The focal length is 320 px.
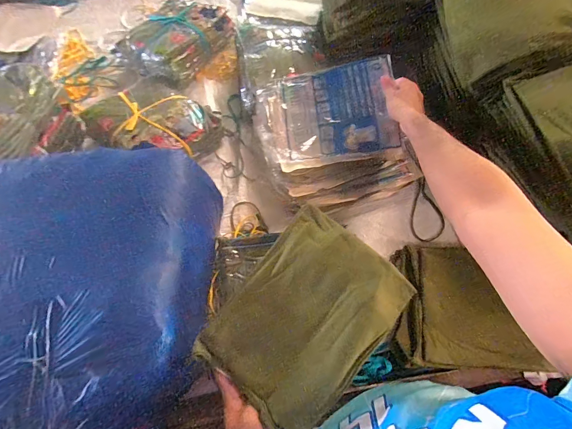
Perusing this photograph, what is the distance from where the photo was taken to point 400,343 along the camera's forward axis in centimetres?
55.3

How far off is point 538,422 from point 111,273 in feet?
1.670

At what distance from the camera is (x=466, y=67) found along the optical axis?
605 millimetres

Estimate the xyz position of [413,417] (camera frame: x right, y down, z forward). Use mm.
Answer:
(159, 250, 384)

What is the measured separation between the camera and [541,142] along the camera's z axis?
1.545ft

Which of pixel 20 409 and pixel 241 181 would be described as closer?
pixel 20 409

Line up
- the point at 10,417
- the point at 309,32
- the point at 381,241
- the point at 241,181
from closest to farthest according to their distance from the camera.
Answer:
1. the point at 10,417
2. the point at 381,241
3. the point at 241,181
4. the point at 309,32

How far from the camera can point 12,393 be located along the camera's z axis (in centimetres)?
42.8

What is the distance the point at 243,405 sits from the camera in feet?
1.409

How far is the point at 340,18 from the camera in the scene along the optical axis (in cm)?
75.2

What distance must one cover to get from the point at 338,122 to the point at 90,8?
103.0 centimetres

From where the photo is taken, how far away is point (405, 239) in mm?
663

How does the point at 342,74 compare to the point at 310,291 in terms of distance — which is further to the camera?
the point at 342,74

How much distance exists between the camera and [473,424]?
265 mm

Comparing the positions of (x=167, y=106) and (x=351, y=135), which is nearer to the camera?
(x=351, y=135)

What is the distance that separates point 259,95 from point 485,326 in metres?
0.644

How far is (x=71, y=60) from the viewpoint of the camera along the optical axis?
3.302 ft

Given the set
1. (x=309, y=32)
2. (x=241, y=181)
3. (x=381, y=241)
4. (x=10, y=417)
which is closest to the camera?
(x=10, y=417)

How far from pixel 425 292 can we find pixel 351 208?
0.221m

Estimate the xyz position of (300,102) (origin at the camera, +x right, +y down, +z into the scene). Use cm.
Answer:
(3.6, -25.2, 70.9)

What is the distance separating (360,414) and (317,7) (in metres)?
1.048

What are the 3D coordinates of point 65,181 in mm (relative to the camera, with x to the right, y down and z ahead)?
(-354, -54, 555)

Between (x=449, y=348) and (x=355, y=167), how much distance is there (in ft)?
1.259
